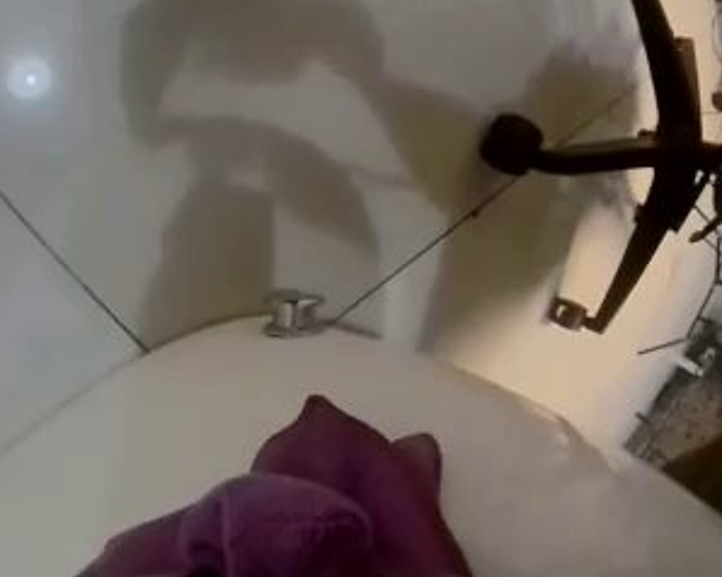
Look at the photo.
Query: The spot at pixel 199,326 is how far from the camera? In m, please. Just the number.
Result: 0.303
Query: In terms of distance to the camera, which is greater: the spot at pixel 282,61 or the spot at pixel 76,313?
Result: spot at pixel 282,61
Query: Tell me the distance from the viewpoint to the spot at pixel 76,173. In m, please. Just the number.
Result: 0.221
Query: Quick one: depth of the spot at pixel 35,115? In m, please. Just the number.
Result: 0.194
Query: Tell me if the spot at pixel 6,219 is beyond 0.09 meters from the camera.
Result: Yep
